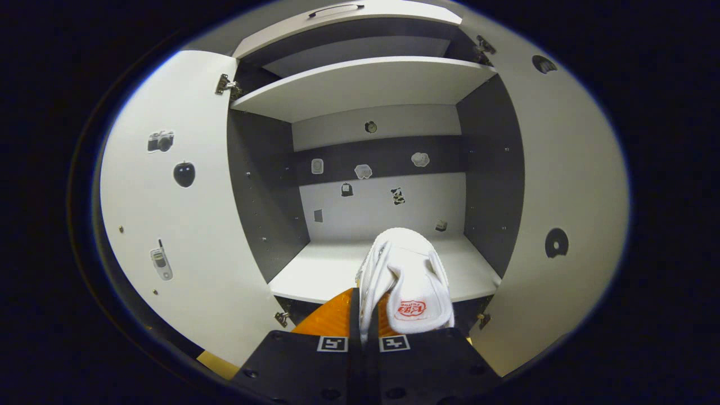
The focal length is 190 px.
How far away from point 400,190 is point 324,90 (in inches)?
13.81

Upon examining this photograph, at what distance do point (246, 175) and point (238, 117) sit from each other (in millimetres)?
141

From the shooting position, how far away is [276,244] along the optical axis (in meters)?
0.39

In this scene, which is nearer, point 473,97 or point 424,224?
point 473,97

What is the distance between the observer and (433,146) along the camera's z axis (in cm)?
44.1

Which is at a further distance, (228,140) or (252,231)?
(252,231)

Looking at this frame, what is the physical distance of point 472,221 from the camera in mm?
423

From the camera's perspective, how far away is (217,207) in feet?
0.72

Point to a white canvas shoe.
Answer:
(407, 270)

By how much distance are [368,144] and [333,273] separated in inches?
15.21

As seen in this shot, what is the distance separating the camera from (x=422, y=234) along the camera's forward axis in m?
0.52

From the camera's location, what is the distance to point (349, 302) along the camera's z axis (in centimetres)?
11.0

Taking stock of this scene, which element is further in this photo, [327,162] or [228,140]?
[327,162]

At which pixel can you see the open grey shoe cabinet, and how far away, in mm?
[365, 84], 276 mm

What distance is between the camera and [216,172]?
0.709 ft

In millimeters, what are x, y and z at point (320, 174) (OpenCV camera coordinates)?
(-120, -108, 515)

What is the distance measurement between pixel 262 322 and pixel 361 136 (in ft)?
1.87

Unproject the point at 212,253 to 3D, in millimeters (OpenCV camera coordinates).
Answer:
(-226, 80, 195)

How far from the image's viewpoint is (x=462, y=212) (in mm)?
479
